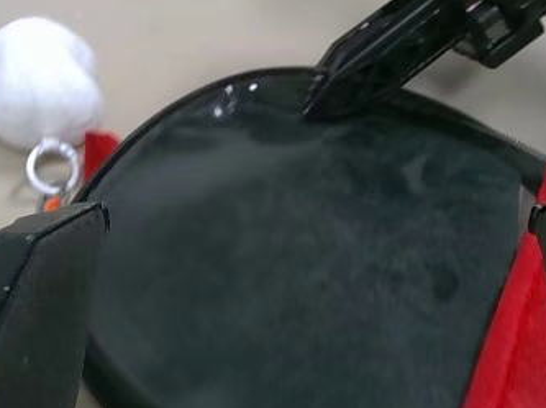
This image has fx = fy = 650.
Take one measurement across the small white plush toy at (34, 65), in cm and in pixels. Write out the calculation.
Physical size ≈ 5.4 cm
Opposite edges: (26, 19), (47, 137)
Apparent size = sqrt((47 - 26)^2 + (137 - 19)^2) = 120 px
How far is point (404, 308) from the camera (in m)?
0.218
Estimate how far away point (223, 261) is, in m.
0.233
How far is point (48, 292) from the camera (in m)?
0.076
